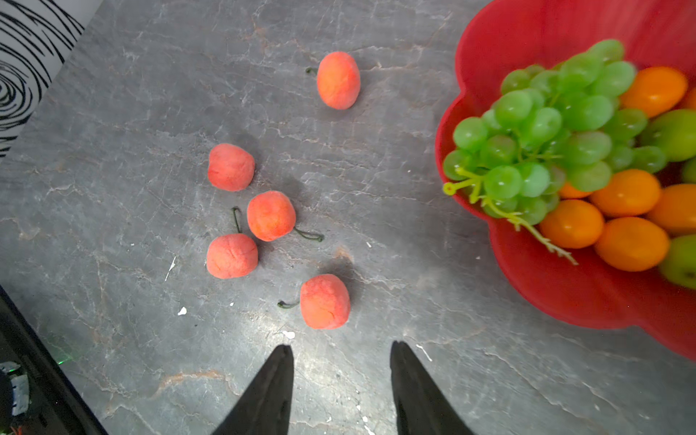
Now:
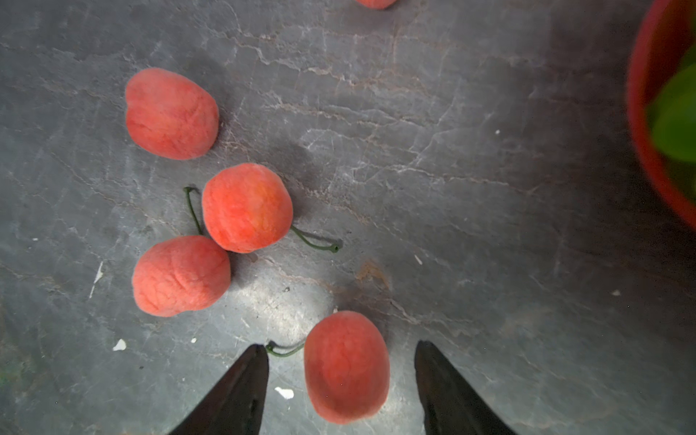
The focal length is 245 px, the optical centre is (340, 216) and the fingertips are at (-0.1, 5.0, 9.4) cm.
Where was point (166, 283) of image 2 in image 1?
[226, 254]
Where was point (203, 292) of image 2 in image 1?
[244, 262]
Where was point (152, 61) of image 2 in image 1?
[216, 136]
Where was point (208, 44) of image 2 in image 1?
[249, 127]
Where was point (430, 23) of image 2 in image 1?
[371, 115]
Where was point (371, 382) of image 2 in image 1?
[339, 313]
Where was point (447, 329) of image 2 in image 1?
[386, 285]
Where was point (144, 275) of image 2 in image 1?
[214, 250]
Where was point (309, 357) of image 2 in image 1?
[304, 303]
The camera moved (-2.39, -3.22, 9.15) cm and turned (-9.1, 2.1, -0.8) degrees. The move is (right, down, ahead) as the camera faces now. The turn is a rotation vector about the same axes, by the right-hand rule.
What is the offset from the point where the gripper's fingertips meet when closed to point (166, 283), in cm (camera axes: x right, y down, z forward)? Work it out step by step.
Same point in image 1: (226, 254)
Lens distortion: small
With the camera's turn undone = (226, 254) rotated by (9.1, -2.1, 0.8) degrees = (216, 213)
Disparity in y = 213 - 283 = -70 px
Pixels from centre = 213 - 216 = -3 px
Depth = (focal length * move down - pixels from centre * move ahead) / disparity = (245 * (-3.22) - (-3) * 9.15) / (-70) = (-788.9 - (-27.45)) / (-70) = -761.45 / (-70) = 10.9 cm
Right of the camera ≈ -7.8 cm
Down from the camera ≈ 2.8 cm
Offset = (right, down, depth) - fingertips = (-7.8, 2.8, 10.9) - (-0.1, 5.0, 9.4) = (-7.7, -2.2, 1.5) cm
Would closing now pinch that exact spot? no
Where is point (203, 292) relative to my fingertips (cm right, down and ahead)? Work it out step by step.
Same point in image 1: (244, 262)
Lens distortion: small
With the camera's turn undone = (244, 262) rotated by (9.1, -2.1, 0.8) degrees = (235, 222)
Disparity in y = 222 - 292 = -70 px
Pixels from centre = 222 - 216 = 6 px
Depth = (focal length * move down - pixels from centre * move ahead) / disparity = (245 * (-3.22) - 6 * 9.15) / (-70) = (-788.9 - 54.9) / (-70) = -843.8 / (-70) = 12.1 cm
Right of the camera ≈ -6.7 cm
Down from the camera ≈ 3.6 cm
Offset = (right, down, depth) - fingertips = (-6.7, 3.6, 12.1) - (-0.1, 5.0, 9.4) = (-6.6, -1.4, 2.7) cm
Would closing now pinch that exact spot? no
